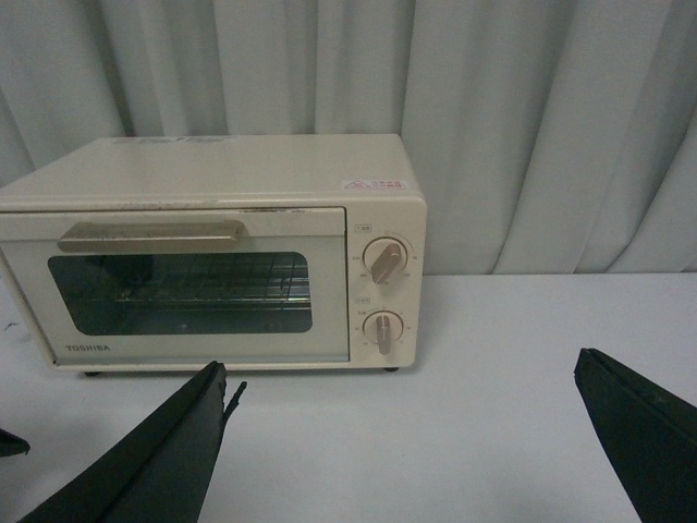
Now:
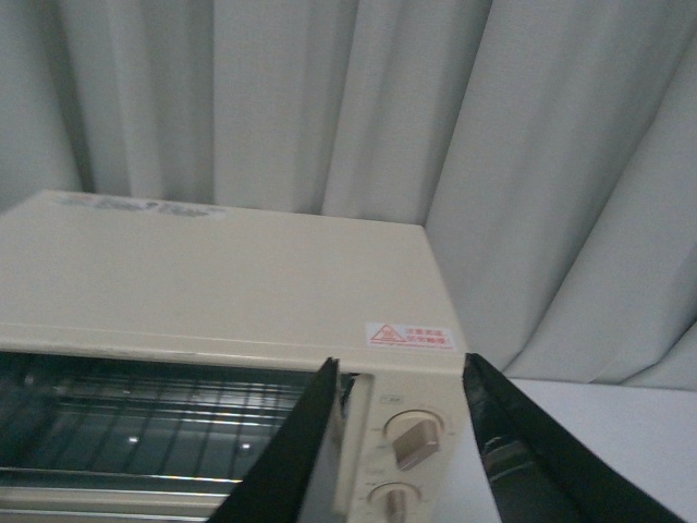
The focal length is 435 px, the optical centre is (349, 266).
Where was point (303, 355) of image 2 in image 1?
[293, 197]
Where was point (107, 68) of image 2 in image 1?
[136, 32]
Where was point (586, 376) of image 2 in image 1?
[567, 264]
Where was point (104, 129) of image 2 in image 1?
[138, 83]
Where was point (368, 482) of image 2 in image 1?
[359, 311]
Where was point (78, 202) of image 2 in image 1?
[125, 141]
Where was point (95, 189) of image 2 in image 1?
[137, 135]
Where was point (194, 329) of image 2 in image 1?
[215, 190]
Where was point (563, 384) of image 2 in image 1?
[549, 275]
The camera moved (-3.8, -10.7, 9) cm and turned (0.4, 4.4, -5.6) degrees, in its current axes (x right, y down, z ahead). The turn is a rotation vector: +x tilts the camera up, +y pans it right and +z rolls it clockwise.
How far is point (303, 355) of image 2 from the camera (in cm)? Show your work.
Match in image 1: (293, 197)
Lens distortion: small
Without the rotation = (293, 197) rotated by (-0.4, -4.4, 5.6) degrees = (266, 192)
Parallax in y = 192 - 355 = -163 px
Pixels from centre = 192 - 266 = -74 px
Depth = (focal length · move down - pixels from centre · move ahead) / parallax = (435 · (-10.7) - (-74) · 9) / (-163) = (-4654.5 - (-666)) / (-163) = -3988.5 / (-163) = 24.5 cm
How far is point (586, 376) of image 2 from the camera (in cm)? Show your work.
Match in image 1: (567, 264)
Lens distortion: small
Without the rotation = (567, 264) rotated by (-0.4, -4.4, 5.6) degrees = (526, 286)
Parallax in y = 286 - 376 = -90 px
Pixels from centre = 286 - 266 = 20 px
Depth = (focal length · move down - pixels from centre · move ahead) / parallax = (435 · (-10.7) - 20 · 9) / (-90) = (-4654.5 - 180) / (-90) = -4834.5 / (-90) = 53.7 cm
